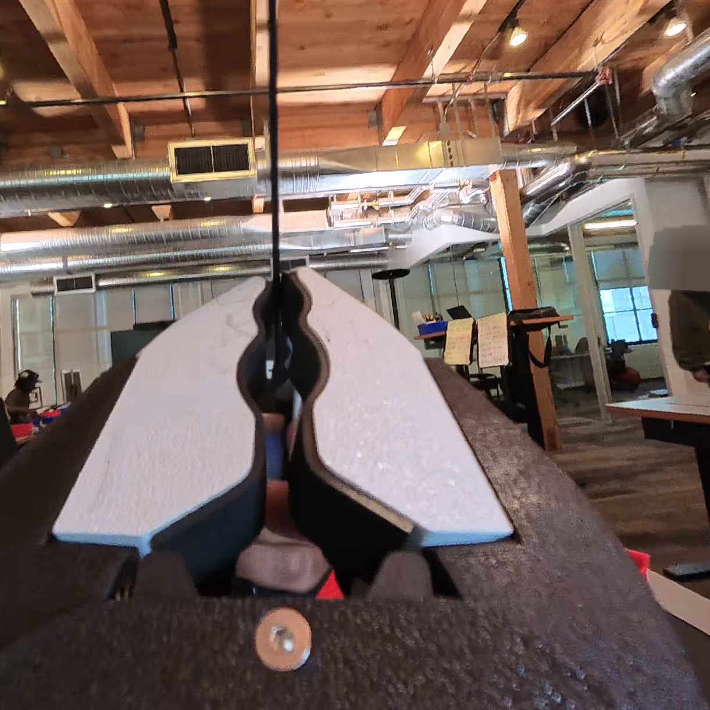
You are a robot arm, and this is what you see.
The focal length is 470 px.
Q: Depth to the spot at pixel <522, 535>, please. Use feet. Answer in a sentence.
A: It's roughly 0.2 feet from the lens.
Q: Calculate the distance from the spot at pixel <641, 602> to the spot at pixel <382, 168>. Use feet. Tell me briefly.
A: ~14.1 feet
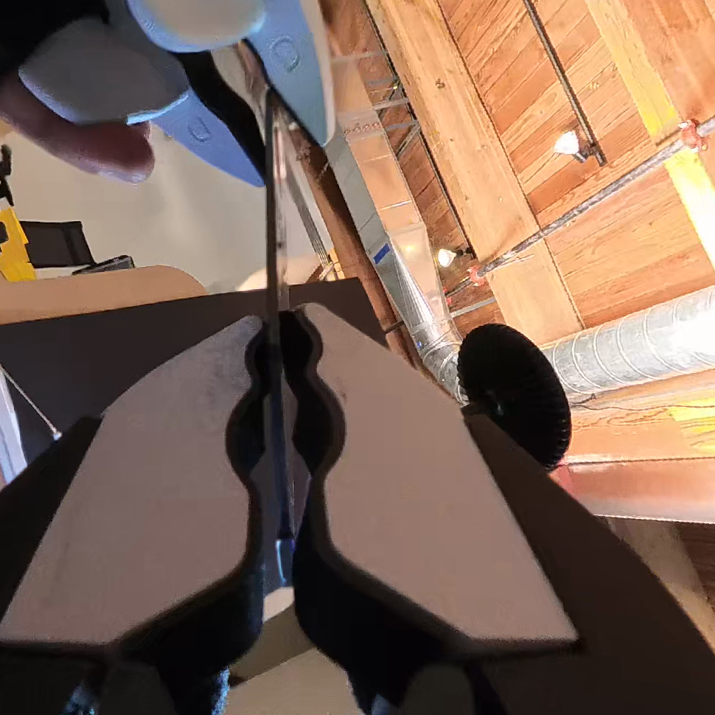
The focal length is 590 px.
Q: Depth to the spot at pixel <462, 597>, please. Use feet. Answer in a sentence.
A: It's roughly 0.2 feet from the lens.
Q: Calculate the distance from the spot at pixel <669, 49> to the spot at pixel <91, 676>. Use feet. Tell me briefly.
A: ~9.2 feet
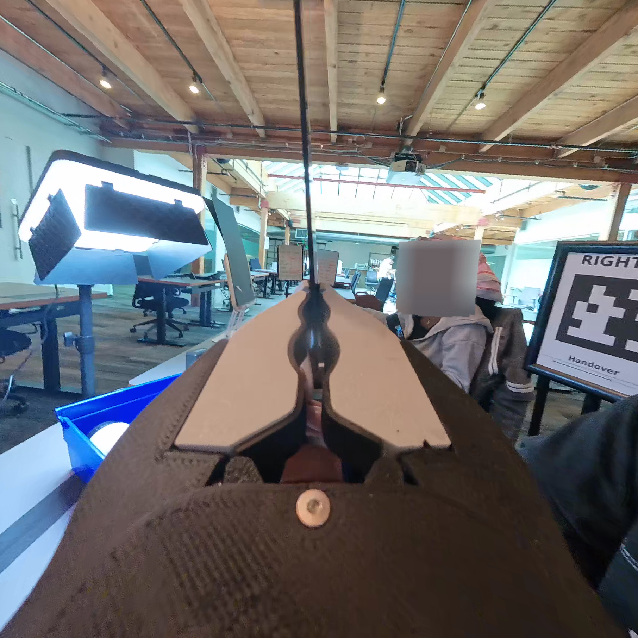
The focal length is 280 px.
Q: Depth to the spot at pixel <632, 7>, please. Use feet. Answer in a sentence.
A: It's roughly 7.6 feet from the lens.
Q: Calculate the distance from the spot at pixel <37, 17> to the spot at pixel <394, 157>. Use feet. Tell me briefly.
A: ~15.1 feet
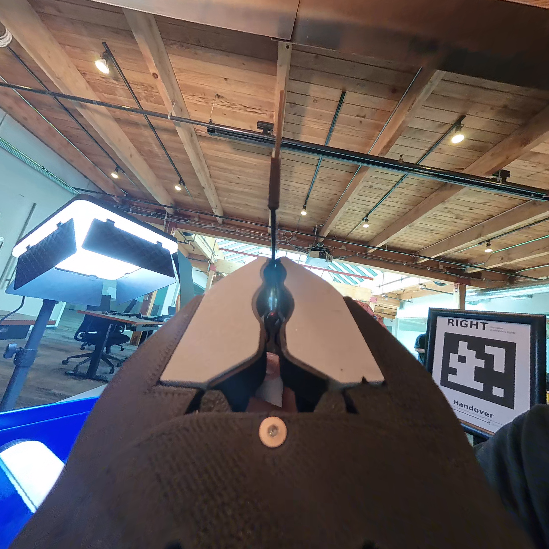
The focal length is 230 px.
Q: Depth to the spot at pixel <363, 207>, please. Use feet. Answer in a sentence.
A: It's roughly 14.2 feet from the lens.
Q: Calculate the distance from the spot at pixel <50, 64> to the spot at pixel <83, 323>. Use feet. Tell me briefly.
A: ~9.8 feet
